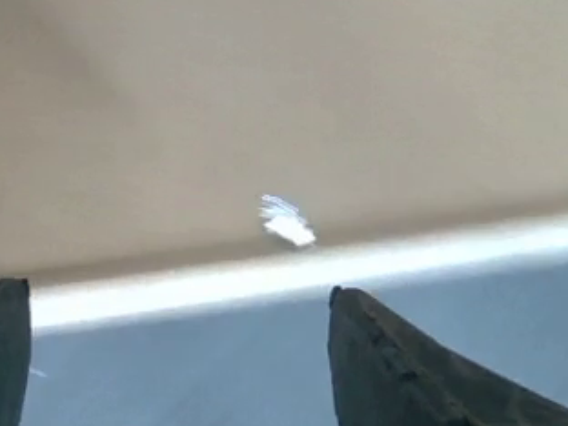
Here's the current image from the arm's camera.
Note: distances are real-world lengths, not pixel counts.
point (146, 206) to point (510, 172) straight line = 13.9 cm
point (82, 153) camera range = 24.9 cm
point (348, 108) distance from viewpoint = 27.6 cm
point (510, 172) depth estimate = 30.9 cm
